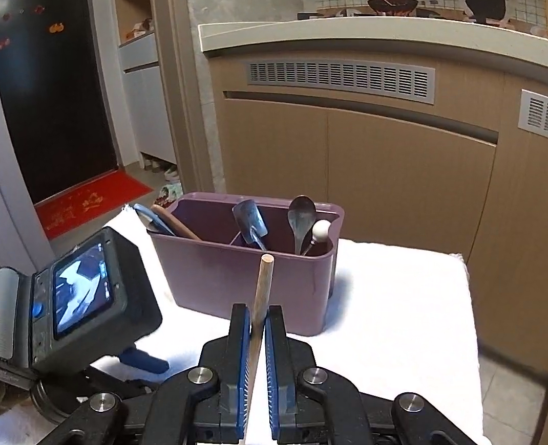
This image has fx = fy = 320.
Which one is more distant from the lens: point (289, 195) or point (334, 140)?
point (289, 195)
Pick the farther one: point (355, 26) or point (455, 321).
point (355, 26)
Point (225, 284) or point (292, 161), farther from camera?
point (292, 161)
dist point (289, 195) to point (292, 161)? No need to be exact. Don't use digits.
thirteen centimetres
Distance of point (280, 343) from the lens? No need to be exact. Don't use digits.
nine centimetres
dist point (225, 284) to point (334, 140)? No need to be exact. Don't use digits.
sixty-three centimetres
